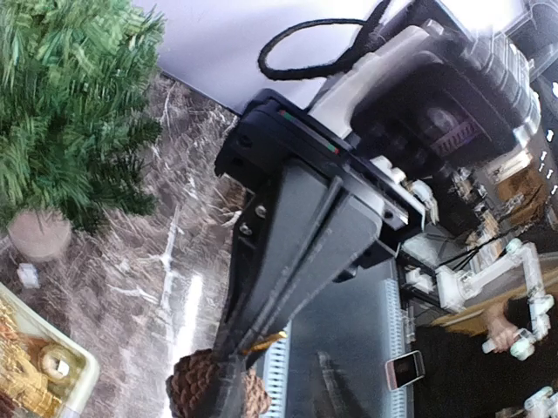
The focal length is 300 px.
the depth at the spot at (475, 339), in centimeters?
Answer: approx. 86.7 cm
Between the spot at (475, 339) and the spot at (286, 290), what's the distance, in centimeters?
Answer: approx. 116.9 cm
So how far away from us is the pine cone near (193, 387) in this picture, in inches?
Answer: approx. 2.9 in
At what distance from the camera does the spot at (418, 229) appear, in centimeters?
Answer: approx. 13.5 cm
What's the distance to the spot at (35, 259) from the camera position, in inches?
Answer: approx. 12.1 in
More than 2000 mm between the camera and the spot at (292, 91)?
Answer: no
